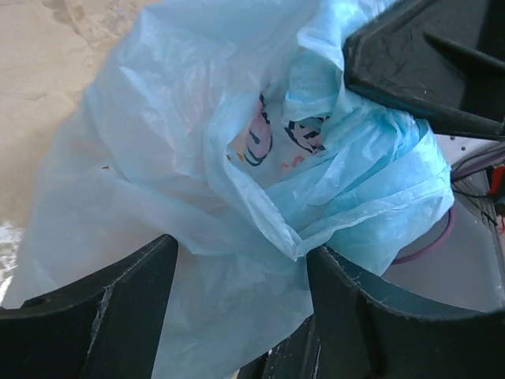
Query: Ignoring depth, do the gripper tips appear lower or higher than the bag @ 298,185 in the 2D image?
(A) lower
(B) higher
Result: A
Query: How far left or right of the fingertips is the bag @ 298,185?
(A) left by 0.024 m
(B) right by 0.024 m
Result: B
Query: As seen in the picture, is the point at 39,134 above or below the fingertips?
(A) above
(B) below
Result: A
